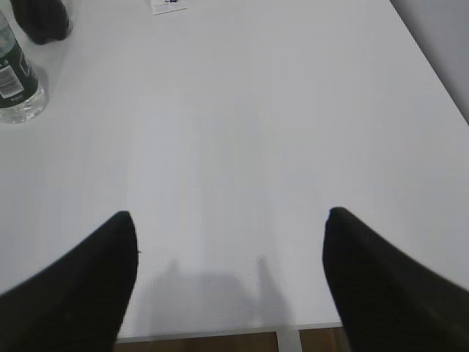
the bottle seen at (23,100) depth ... 34.7 cm.
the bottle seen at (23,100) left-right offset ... Left by 19.5 cm.
